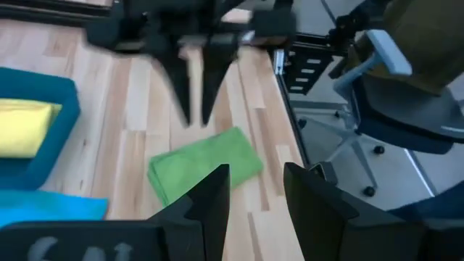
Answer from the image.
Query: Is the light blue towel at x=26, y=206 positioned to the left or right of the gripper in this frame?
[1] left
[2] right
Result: 1
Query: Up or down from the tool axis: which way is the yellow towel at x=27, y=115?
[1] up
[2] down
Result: 2
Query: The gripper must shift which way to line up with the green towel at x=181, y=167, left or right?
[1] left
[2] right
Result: 1
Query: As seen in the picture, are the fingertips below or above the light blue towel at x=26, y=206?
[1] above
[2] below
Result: 1
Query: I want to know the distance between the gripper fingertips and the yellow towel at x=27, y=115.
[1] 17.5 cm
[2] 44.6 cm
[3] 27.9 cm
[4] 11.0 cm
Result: 2
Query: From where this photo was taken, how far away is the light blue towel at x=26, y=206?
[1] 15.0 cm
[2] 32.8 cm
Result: 2
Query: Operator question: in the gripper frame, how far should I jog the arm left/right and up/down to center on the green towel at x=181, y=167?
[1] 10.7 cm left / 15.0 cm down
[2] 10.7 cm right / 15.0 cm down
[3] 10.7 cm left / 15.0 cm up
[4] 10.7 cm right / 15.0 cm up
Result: 1
